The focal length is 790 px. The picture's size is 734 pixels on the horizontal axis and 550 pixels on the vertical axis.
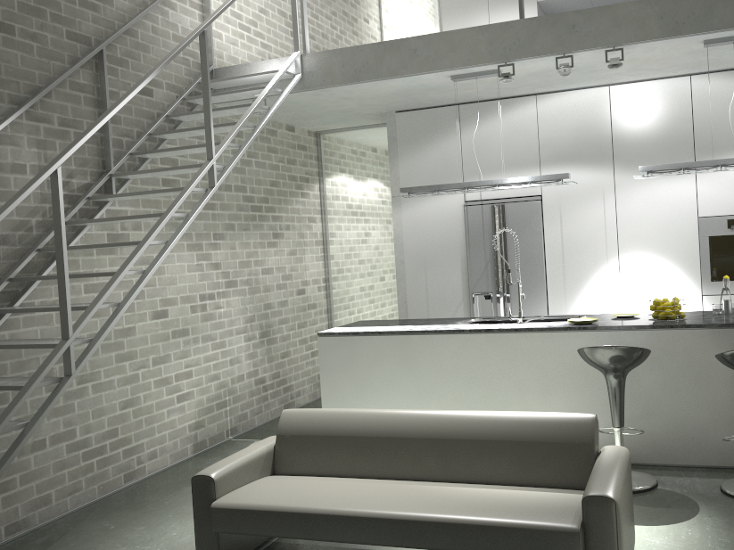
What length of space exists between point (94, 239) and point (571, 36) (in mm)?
3774

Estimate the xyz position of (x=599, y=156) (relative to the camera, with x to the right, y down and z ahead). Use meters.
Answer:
(2.16, -1.10, 7.26)

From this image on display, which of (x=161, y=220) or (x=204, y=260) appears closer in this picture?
(x=161, y=220)

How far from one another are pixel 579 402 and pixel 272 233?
3.69m

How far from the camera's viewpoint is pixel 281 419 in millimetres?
4613

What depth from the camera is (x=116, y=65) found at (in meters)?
5.91

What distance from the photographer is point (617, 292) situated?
7262mm

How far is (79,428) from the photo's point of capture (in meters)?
5.41

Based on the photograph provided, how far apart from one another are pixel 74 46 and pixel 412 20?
6.38 metres

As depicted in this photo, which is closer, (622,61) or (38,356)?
(38,356)

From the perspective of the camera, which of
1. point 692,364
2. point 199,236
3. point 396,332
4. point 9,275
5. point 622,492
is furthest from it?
point 199,236

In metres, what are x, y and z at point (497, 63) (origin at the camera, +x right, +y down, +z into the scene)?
(1.01, -1.64, 6.11)

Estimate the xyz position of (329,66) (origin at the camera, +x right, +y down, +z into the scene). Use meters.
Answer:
(-0.31, -1.74, 6.60)

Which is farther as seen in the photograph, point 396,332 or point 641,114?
point 641,114

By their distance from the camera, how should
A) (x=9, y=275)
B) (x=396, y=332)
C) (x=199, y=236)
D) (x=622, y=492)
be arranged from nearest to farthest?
1. (x=622, y=492)
2. (x=9, y=275)
3. (x=396, y=332)
4. (x=199, y=236)

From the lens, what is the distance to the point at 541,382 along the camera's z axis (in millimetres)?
5673

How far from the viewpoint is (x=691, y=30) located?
18.2 ft

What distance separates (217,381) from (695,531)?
415 centimetres

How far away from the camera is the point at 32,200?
201 inches

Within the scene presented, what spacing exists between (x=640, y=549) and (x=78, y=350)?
375 cm

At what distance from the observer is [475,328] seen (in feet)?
19.3

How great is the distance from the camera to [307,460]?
4.45 meters

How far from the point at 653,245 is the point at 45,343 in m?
5.23
